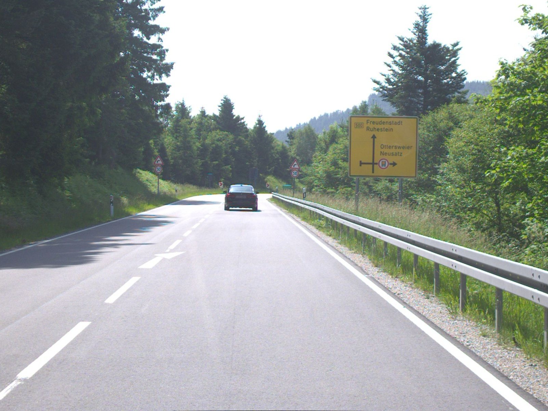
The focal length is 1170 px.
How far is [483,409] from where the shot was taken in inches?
311

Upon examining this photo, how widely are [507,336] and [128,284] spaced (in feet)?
23.2

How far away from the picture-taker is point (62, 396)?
8.31 meters

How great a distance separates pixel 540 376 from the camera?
372 inches

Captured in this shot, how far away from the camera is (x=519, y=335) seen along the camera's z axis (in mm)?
11660

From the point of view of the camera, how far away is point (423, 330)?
1211 cm

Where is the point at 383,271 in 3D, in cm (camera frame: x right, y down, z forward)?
(188, 113, 2010)

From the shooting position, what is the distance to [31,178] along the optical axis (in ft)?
153

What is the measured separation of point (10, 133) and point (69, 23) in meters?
8.62

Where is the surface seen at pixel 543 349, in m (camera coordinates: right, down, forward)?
(2.41, 1.28, 10.54)

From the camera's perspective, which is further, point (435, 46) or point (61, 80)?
point (435, 46)

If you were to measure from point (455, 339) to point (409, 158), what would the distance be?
27.1 metres

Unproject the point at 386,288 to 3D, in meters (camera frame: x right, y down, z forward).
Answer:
(1.61, 1.18, 16.88)

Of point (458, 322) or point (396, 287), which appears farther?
point (396, 287)

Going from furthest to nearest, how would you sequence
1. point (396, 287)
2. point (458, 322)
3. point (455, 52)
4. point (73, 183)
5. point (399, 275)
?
point (455, 52), point (73, 183), point (399, 275), point (396, 287), point (458, 322)

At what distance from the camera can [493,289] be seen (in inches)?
574

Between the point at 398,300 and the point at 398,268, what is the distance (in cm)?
486

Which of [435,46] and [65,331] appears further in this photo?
[435,46]

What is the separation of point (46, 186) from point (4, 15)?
8749 mm

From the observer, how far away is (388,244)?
22056 millimetres

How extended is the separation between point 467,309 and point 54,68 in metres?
33.3

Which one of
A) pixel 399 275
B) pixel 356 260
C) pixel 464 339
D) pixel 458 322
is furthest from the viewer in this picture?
pixel 356 260

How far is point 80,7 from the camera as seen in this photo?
45.6 m
